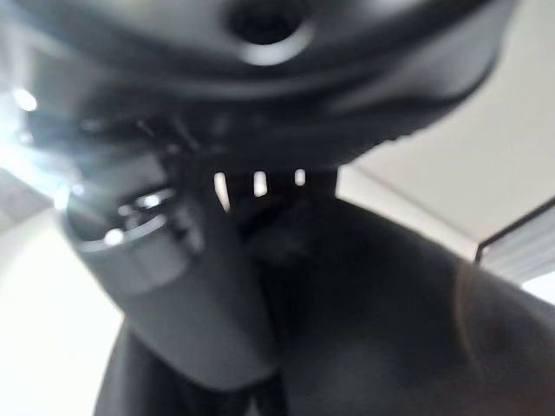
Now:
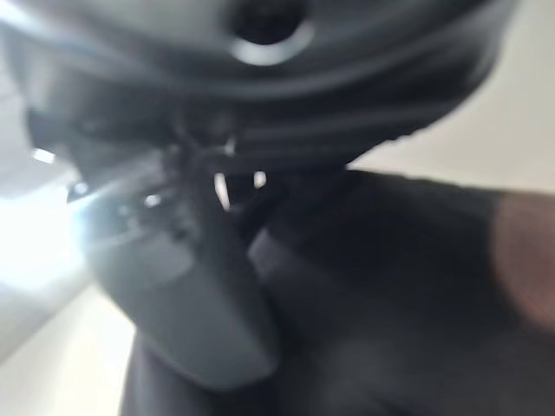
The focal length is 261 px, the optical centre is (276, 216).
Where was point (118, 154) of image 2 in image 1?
moved
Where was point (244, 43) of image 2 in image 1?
moved
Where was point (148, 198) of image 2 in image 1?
moved
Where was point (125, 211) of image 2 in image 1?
moved
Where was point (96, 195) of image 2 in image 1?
moved
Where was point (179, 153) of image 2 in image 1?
on the gripper
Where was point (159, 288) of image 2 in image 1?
moved
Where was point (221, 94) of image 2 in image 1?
on the gripper
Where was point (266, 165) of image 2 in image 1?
on the gripper
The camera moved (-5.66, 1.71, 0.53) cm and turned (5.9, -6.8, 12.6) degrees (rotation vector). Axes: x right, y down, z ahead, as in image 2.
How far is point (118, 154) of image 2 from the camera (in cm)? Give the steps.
Match in image 1: it moved, so can't triangulate
Estimated depth ≈ 6.4 cm
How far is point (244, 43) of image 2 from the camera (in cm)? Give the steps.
Match in image 1: it moved, so can't triangulate
Estimated depth ≈ 5.3 cm
